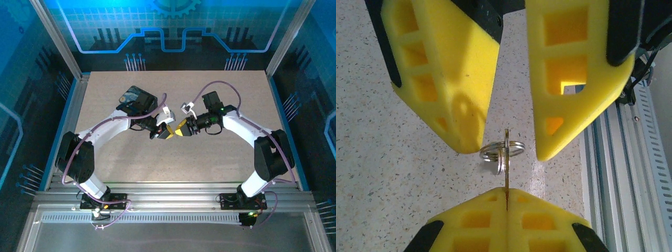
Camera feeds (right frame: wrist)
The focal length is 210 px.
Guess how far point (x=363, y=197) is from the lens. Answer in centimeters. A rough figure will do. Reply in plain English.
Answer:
The photo places point (x=363, y=197) at a depth of 20 cm.
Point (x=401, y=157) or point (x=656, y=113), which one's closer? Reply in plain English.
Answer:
Depth-wise, of point (x=656, y=113) and point (x=401, y=157), the nearer is point (x=401, y=157).
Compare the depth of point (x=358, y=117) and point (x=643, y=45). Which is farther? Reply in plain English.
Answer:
Comparing how far point (x=358, y=117) and point (x=643, y=45) are from the camera, the farther is point (x=643, y=45).
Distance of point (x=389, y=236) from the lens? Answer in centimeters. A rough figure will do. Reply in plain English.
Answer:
Point (x=389, y=236) sits 20 cm from the camera.
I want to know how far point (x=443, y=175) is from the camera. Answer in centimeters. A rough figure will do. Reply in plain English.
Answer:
Along the camera's viewing axis, point (x=443, y=175) is 23 cm out.
